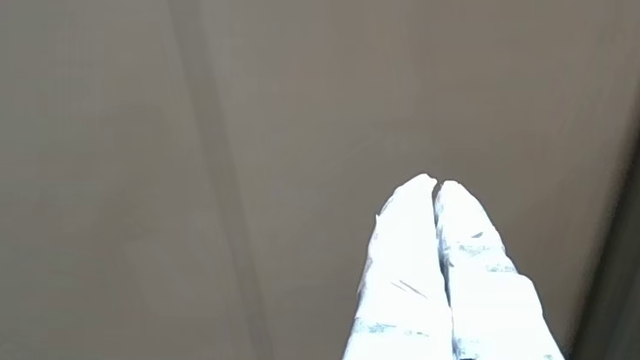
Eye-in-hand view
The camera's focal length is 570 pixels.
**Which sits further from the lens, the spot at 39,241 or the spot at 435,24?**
the spot at 39,241

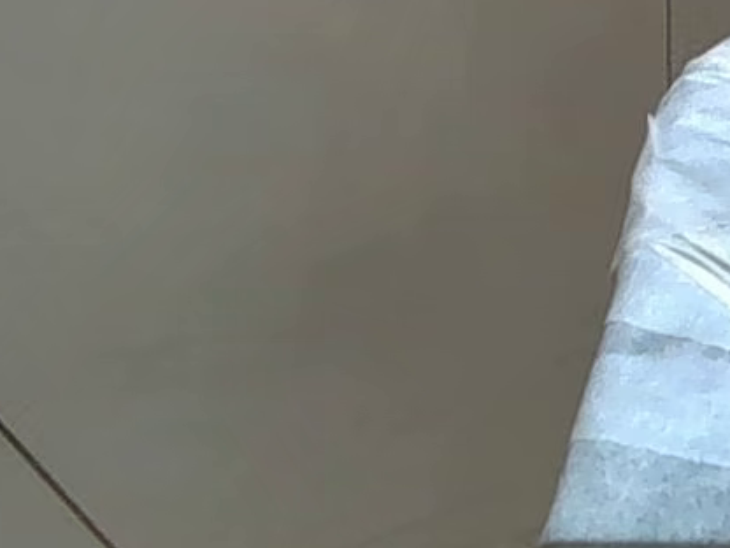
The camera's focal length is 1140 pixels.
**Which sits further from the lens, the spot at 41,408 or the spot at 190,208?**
the spot at 41,408

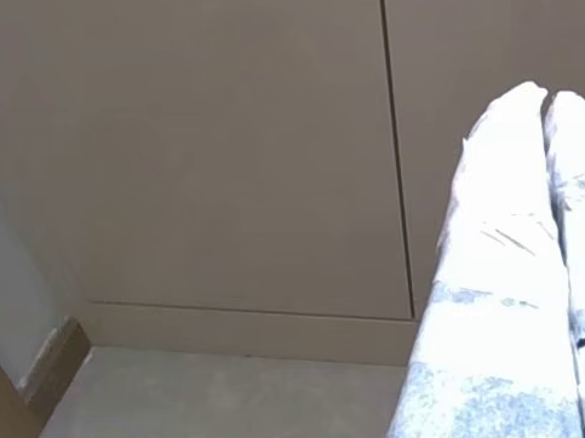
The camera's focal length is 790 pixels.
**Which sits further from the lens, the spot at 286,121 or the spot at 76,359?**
the spot at 76,359

